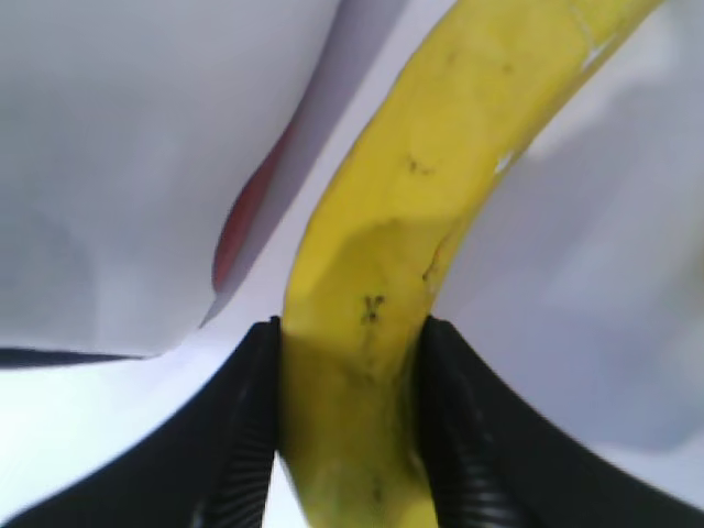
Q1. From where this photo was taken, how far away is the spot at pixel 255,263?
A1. 15.3 cm

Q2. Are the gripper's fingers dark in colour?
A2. Yes, they're black.

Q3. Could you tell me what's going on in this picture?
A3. A gripper's two dark fingers are on either side of the end of a yellow banana with a few dark marks. Behind it is a pale, blurry background, with a large whitish object and a bit of red on the left.

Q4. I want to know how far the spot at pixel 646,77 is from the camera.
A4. 13.4 cm

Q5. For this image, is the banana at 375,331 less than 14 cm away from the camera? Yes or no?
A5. yes

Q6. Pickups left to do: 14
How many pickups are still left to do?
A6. 14 pickups

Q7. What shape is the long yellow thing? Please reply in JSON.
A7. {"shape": "long and curved"}

